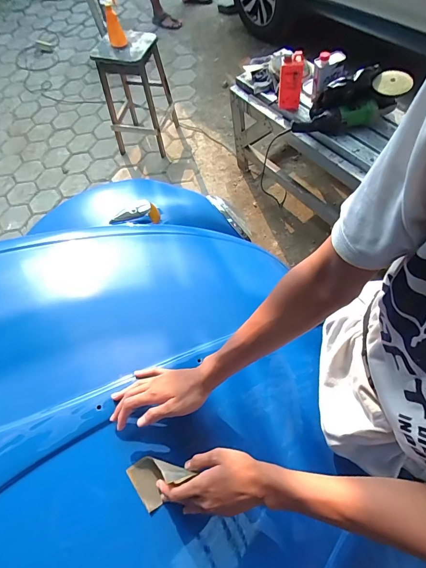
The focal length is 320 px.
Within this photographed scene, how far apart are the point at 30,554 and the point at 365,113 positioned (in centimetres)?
150.1

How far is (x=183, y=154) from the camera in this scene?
6.495 ft

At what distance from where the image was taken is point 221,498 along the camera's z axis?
425 millimetres

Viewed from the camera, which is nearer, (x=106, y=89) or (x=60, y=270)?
(x=60, y=270)

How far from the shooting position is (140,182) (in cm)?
108.4

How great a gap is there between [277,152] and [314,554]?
1888 mm

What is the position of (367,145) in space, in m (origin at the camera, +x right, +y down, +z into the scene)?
(0.583, -0.525, 1.169)

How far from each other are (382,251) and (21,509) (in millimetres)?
576

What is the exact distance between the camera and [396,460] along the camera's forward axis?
452mm

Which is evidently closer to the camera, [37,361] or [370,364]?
[370,364]

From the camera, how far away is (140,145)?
2.080 m

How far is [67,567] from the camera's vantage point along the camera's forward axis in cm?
44.0

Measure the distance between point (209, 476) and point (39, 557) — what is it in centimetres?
24.9

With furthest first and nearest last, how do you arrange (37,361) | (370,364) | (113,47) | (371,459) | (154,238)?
(113,47) → (154,238) → (37,361) → (371,459) → (370,364)

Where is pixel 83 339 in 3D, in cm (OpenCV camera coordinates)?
(-24.0, 10.3, 60.5)

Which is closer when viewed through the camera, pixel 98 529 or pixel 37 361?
pixel 98 529

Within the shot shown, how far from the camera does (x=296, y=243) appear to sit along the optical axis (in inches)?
64.88

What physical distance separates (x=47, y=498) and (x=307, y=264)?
493 mm

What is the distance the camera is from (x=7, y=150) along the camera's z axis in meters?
2.186

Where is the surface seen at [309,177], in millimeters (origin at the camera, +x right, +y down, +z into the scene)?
(560, -616, 1801)

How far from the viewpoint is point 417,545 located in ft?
1.015

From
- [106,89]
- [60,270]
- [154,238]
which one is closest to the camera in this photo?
[60,270]

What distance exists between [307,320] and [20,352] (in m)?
0.513
